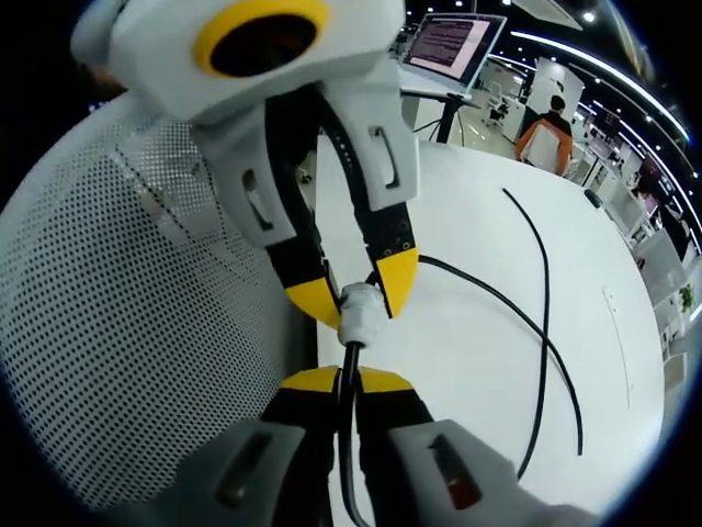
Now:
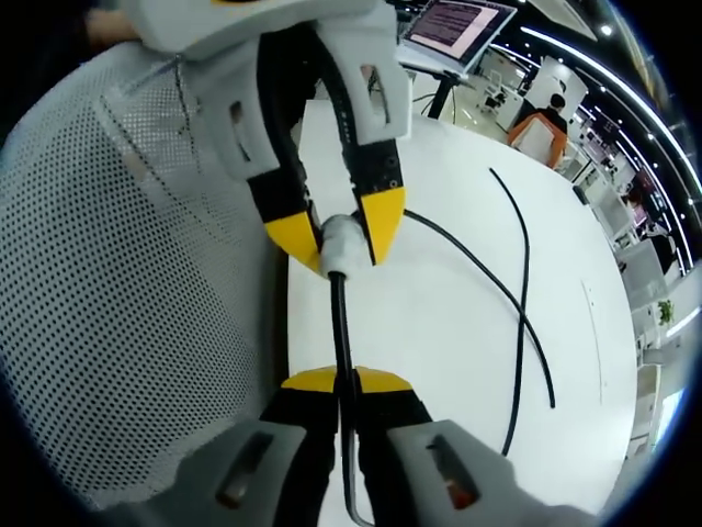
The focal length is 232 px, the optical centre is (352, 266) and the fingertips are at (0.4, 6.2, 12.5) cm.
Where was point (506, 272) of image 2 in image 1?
[526, 298]
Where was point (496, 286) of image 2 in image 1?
[517, 315]
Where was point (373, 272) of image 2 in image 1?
[392, 322]
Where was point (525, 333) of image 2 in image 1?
[549, 355]
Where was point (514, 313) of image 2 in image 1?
[537, 338]
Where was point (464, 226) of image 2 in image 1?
[482, 255]
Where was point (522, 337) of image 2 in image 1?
[546, 359]
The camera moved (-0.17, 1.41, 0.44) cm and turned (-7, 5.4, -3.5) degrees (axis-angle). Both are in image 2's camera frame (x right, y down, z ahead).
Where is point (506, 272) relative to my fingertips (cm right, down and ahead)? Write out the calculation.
Match in image 1: (526, 298)
Lens distortion: too large to triangulate
Depth ~ 26.5 cm
Right of the camera ~ 20.9 cm
Down from the camera ~ 0.8 cm
From the fingertips = (right, down, depth) - fingertips = (20.9, 0.8, 26.5) - (0.4, 6.2, 12.5) = (20.5, -5.4, 14.0) cm
Would closing now pinch that exact spot? no
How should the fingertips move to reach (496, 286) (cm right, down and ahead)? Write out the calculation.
Match in image 1: (517, 315)
Lens distortion: too large to triangulate
Depth ~ 25.1 cm
Right of the camera ~ 18.2 cm
Down from the camera ~ 2.4 cm
From the fingertips = (right, down, depth) - fingertips = (18.2, 2.4, 25.1) - (0.4, 6.2, 12.5) = (17.8, -3.8, 12.6) cm
Would closing now pinch that exact spot? no
